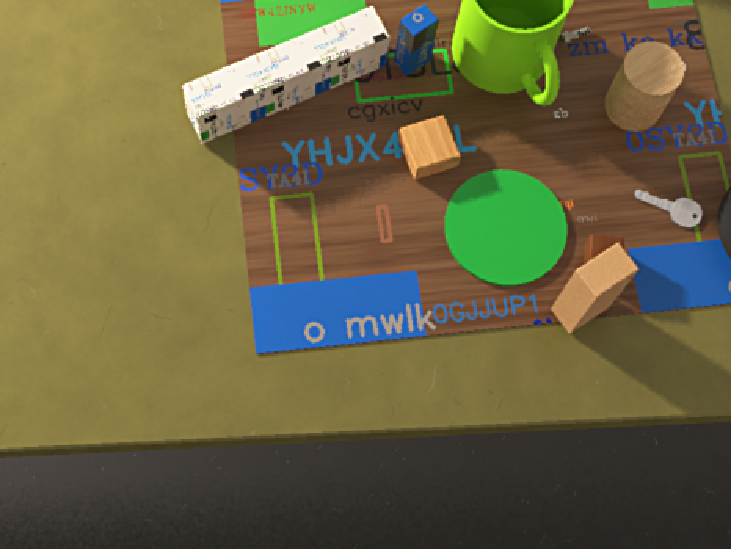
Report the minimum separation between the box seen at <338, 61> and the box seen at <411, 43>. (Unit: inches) 0.3
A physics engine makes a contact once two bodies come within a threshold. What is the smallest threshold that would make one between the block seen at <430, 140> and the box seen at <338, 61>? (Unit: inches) 2.5
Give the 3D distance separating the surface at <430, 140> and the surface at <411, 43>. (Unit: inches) 3.1
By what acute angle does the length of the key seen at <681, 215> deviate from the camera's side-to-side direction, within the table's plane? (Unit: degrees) 24
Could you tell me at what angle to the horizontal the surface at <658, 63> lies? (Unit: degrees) 0
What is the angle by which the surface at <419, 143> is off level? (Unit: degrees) 0
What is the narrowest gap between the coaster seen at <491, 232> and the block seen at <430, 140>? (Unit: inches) 0.6
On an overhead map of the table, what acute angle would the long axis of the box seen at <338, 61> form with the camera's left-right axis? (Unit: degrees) 26
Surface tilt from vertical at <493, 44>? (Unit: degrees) 0
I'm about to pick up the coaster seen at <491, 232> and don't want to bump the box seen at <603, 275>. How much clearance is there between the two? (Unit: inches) 1.0
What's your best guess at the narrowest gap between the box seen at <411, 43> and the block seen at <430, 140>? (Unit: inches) 2.0
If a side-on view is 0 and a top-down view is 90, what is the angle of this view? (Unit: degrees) 72
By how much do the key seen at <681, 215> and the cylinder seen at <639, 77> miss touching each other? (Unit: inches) 2.0
